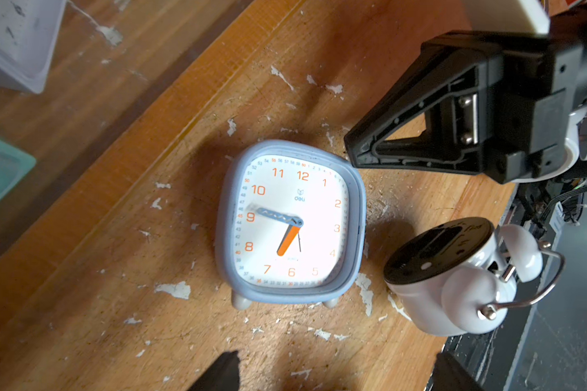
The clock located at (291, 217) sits 16 cm from the camera.
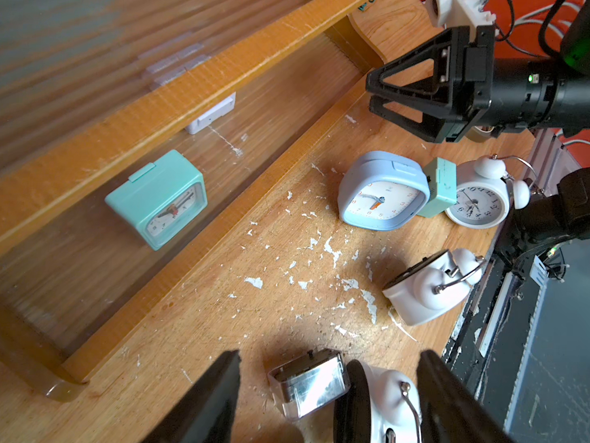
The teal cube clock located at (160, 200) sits 20 cm from the camera.
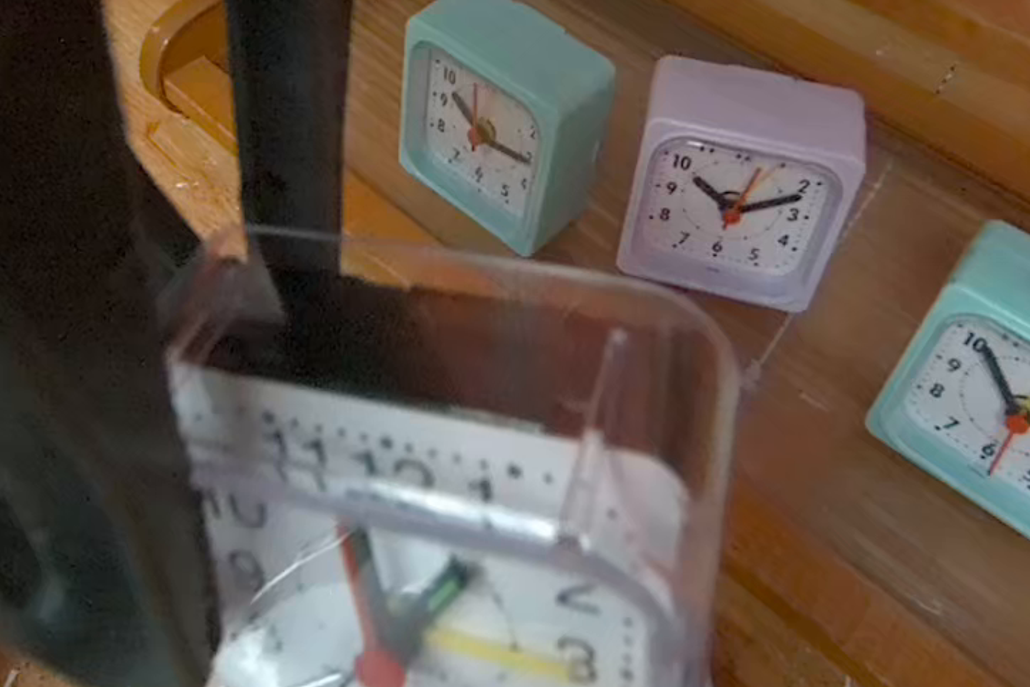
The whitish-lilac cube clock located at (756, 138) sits 27 cm from the camera.
